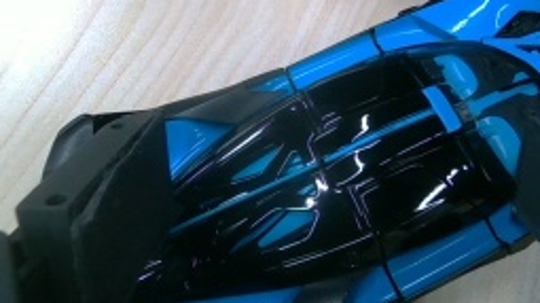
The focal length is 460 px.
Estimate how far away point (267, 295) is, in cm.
8.3
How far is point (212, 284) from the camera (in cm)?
8.3
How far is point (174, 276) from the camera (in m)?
0.083
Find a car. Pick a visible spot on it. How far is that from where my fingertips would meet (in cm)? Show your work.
Where the fingertips would meet: at (338, 138), depth ≈ 11.4 cm
Car: at (339, 159), depth ≈ 9.0 cm
Ahead = object depth - fingertip depth = 9.0 - 11.4 = -2.4 cm
Right of the fingertips ≈ -0.2 cm
Down from the fingertips ≈ 0.3 cm
Distance = √(ahead² + right² + down²) = √((-2.4)² + (-0.2)² + 0.3²) = 2.4 cm
